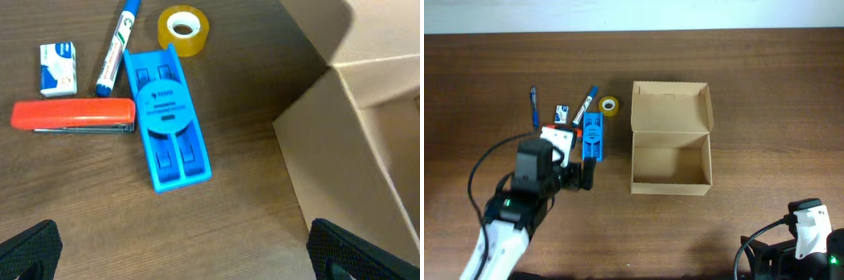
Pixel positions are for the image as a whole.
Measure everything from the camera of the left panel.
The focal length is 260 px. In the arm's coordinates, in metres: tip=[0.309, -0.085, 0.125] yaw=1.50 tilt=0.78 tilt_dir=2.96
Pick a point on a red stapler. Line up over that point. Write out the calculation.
Red stapler: pixel (74, 116)
Going straight down, the gripper lands at: (169, 229)
Offset right in the image ≈ -0.082 m
Offset up in the image ≈ 0.088 m
Image right, in the arm's axes = (cos(yaw), sin(yaw)) = (cos(1.50), sin(1.50)) = (0.071, 0.997)
Image up, in the arm's axes = (-sin(yaw), cos(yaw)) = (-0.997, 0.071)
Move = offset right × image right + offset up × image up = -0.082 × (0.071, 0.997) + 0.088 × (-0.997, 0.071) = (-0.094, -0.076) m
Goal = tip + move = (0.309, -0.085) + (-0.094, -0.076) = (0.215, -0.161) m
Length of the move = √((-0.094)² + (-0.076)²) = 0.121 m
Lined up to begin with (within 0.02 m)? 0.121 ≥ 0.02, so no
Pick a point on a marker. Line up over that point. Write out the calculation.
Marker: pixel (116, 47)
Going straight down, the gripper lands at: (169, 229)
Offset right in the image ≈ -0.060 m
Offset up in the image ≈ 0.174 m
Image right, in the arm's axes = (cos(yaw), sin(yaw)) = (cos(1.50), sin(1.50)) = (0.071, 0.997)
Image up, in the arm's axes = (-sin(yaw), cos(yaw)) = (-0.997, 0.071)
Move = offset right × image right + offset up × image up = -0.060 × (0.071, 0.997) + 0.174 × (-0.997, 0.071) = (-0.178, -0.047) m
Goal = tip + move = (0.309, -0.085) + (-0.178, -0.047) = (0.131, -0.132) m
Length of the move = √((-0.178)² + (-0.047)²) = 0.184 m
Lined up to begin with (within 0.02 m)? 0.184 ≥ 0.02, so no
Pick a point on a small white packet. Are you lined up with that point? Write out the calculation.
Small white packet: pixel (58, 68)
Going straight down, the gripper lands at: (169, 229)
Offset right in the image ≈ -0.111 m
Offset up in the image ≈ 0.145 m
Image right, in the arm's axes = (cos(yaw), sin(yaw)) = (cos(1.50), sin(1.50)) = (0.071, 0.997)
Image up, in the arm's axes = (-sin(yaw), cos(yaw)) = (-0.997, 0.071)
Move = offset right × image right + offset up × image up = -0.111 × (0.071, 0.997) + 0.145 × (-0.997, 0.071) = (-0.152, -0.100) m
Goal = tip + move = (0.309, -0.085) + (-0.152, -0.100) = (0.157, -0.185) m
Length of the move = √((-0.152)² + (-0.100)²) = 0.182 m
Lined up (within 0.02 m)? 0.182 ≥ 0.02, so no
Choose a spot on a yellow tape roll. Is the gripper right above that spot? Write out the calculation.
Yellow tape roll: pixel (183, 29)
Going straight down, the gripper lands at: (169, 229)
Offset right in the image ≈ 0.010 m
Offset up in the image ≈ 0.218 m
Image right, in the arm's axes = (cos(yaw), sin(yaw)) = (cos(1.50), sin(1.50)) = (0.071, 0.997)
Image up, in the arm's axes = (-sin(yaw), cos(yaw)) = (-0.997, 0.071)
Move = offset right × image right + offset up × image up = 0.010 × (0.071, 0.997) + 0.218 × (-0.997, 0.071) = (-0.217, 0.025) m
Goal = tip + move = (0.309, -0.085) + (-0.217, 0.025) = (0.092, -0.060) m
Length of the move = √((-0.217)² + 0.025²) = 0.218 m
Lined up (within 0.02 m)? 0.218 ≥ 0.02, so no
